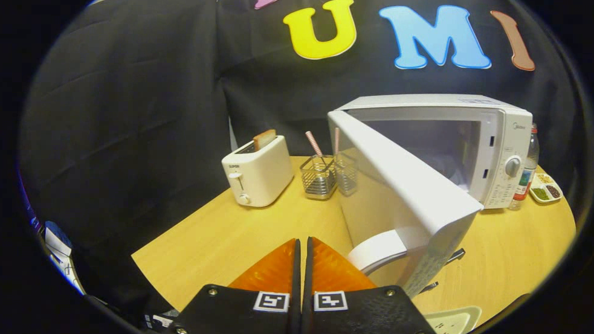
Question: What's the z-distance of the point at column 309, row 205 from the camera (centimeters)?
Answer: ~47.5 centimeters.

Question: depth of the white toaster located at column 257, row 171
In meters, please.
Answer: ~0.464 meters.

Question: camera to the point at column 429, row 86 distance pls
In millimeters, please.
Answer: ~477 millimeters.

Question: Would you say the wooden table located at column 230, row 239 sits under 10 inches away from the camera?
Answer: No.

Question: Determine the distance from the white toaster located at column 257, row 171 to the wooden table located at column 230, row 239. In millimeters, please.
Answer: ~193 millimeters.

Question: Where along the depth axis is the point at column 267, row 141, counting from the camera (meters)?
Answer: ~0.525 meters.

